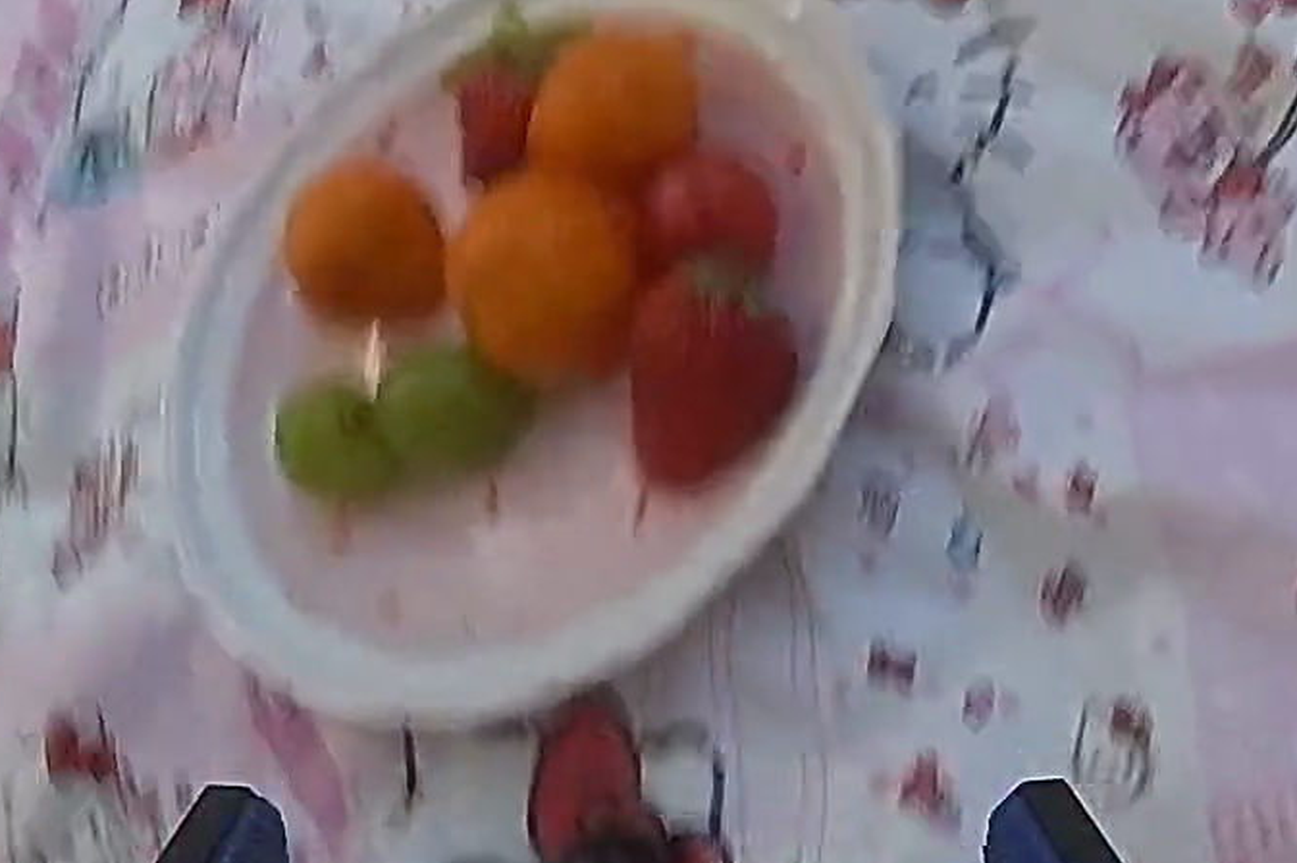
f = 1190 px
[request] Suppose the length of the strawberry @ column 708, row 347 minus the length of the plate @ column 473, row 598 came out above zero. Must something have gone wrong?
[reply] yes
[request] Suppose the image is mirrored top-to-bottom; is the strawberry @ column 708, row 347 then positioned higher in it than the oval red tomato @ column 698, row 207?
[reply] yes
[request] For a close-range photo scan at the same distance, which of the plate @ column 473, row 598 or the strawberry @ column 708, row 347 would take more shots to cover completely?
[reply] the plate
